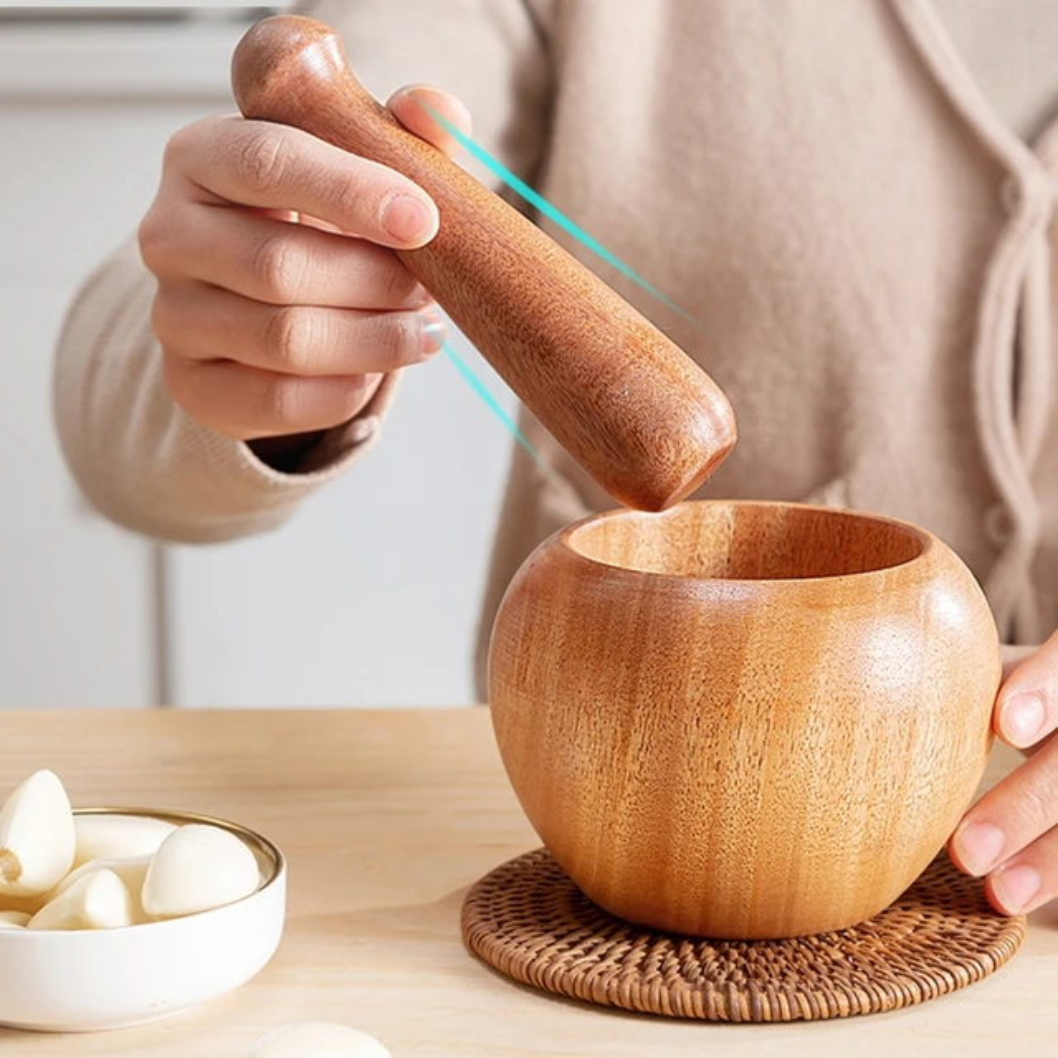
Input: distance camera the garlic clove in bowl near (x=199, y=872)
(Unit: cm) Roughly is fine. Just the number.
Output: 52
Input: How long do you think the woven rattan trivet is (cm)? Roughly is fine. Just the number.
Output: 12
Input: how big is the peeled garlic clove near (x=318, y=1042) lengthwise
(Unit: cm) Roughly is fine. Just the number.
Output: 3
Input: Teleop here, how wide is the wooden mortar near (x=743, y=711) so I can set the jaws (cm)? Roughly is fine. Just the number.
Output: 11
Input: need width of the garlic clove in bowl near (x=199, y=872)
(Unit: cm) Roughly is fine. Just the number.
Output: 2
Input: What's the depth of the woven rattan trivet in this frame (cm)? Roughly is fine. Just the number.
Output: 54
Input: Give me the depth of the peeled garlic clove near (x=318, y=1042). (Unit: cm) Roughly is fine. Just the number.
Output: 49
